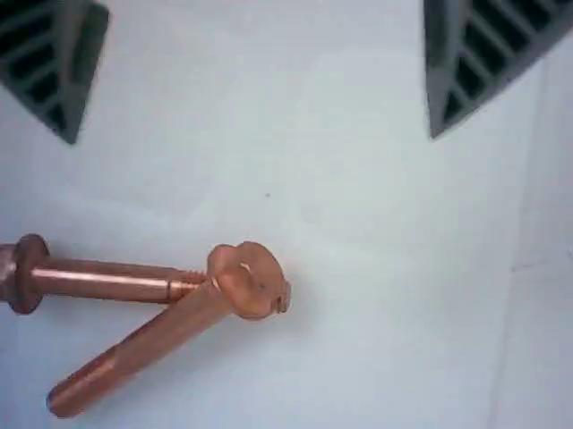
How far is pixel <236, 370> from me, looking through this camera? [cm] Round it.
23 centimeters
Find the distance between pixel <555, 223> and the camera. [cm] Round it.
25 centimeters
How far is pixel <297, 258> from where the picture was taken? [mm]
239 millimeters
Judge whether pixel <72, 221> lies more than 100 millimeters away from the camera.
Yes
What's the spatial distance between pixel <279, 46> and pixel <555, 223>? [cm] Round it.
21 centimeters
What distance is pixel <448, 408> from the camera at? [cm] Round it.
23 centimeters
